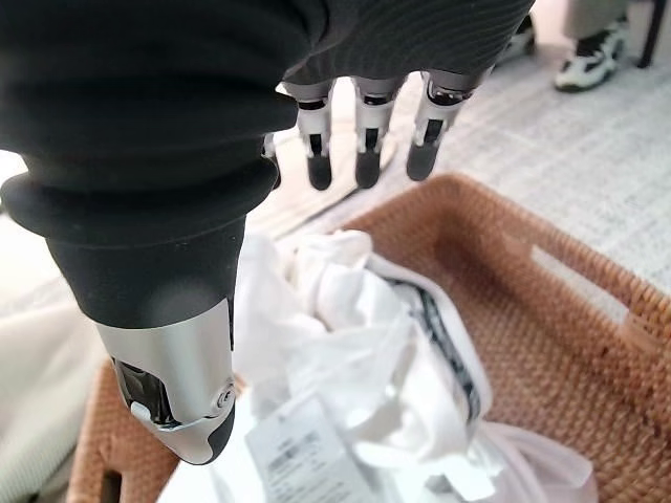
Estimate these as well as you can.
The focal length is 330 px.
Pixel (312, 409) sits 19 centimetres from the camera.
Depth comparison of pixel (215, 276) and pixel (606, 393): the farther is pixel (606, 393).
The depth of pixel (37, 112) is 4 centimetres.
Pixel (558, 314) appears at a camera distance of 30 centimetres.
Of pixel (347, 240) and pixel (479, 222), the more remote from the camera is pixel (479, 222).
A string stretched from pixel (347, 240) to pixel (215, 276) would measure 20 centimetres.
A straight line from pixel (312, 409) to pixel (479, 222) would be 26 centimetres long.
